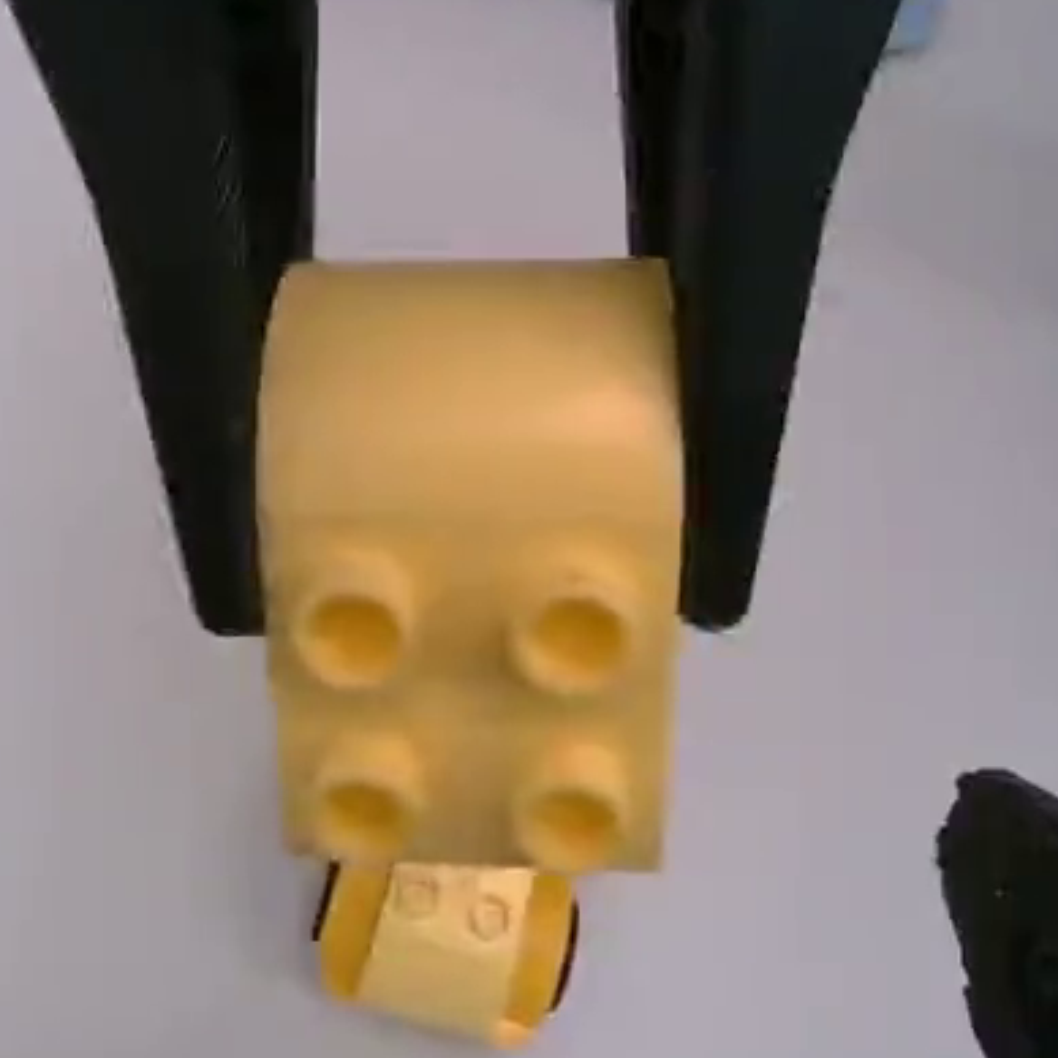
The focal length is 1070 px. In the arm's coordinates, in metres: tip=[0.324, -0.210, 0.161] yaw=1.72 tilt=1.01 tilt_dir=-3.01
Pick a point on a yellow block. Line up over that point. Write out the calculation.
Yellow block: pixel (469, 425)
Where the gripper would land: (436, 836)
Gap right in the image ≈ 0.002 m
Gap up in the image ≈ 0.021 m
Image right, in the arm's axes = (cos(yaw), sin(yaw)) = (cos(1.72), sin(1.72)) = (-0.149, 0.989)
Image up, in the arm's axes = (-sin(yaw), cos(yaw)) = (-0.989, -0.149)
Move = gap right × image right + gap up × image up = 0.002 × (-0.149, 0.989) + 0.021 × (-0.989, -0.149) = (-0.021, -0.001) m
New position = tip + move = (0.324, -0.210) + (-0.021, -0.001) = (0.303, -0.211) m
Distance to move = √((-0.021)² + (-0.001)²) = 0.021 m
Lined up already (within 0.02 m)? 0.021 ≥ 0.02, so no
